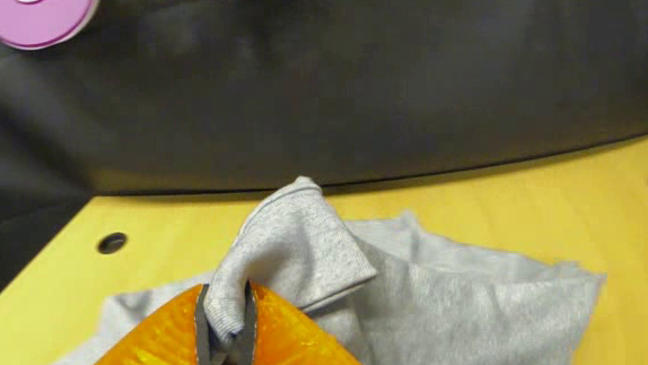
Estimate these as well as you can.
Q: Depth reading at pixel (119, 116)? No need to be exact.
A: 43 centimeters.
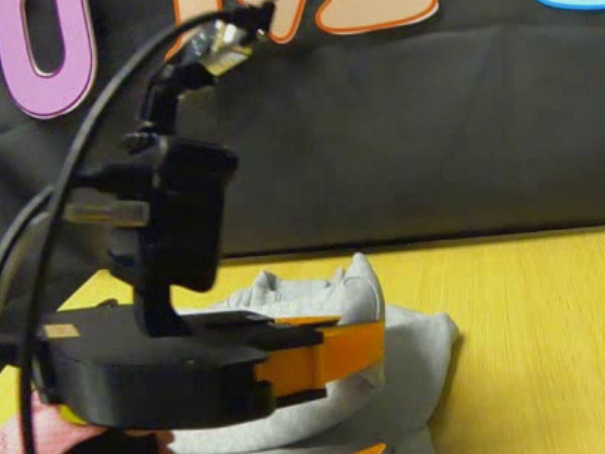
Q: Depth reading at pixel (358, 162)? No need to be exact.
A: 62 centimeters.
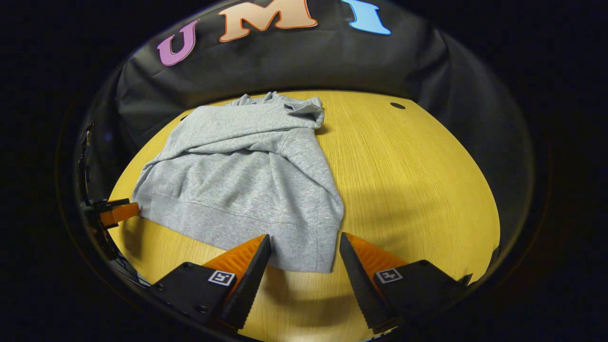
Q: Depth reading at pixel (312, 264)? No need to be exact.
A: 12 centimeters.
